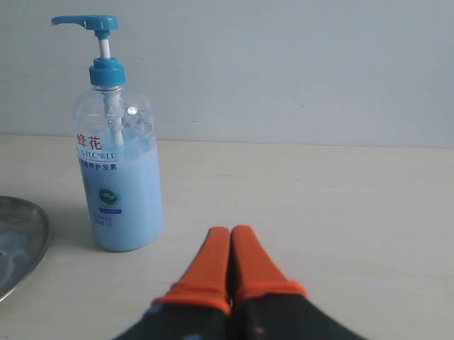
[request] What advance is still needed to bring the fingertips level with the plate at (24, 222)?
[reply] 31.2 cm
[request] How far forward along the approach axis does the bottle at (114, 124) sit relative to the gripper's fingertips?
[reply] 25.0 cm
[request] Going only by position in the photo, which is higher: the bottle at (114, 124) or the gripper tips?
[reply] the bottle at (114, 124)
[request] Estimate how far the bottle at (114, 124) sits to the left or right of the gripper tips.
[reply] 11.3 cm to the left
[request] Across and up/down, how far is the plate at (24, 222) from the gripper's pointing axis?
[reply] 26.6 cm to the left, then 17.4 cm down
